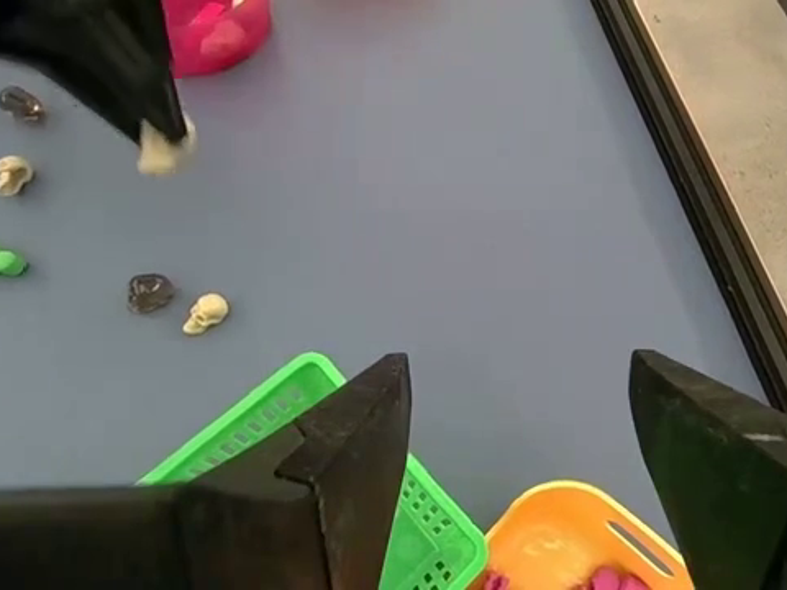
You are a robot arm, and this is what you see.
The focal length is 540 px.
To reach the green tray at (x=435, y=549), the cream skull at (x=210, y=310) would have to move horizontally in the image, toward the right.
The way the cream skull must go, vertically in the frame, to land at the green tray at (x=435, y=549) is down.
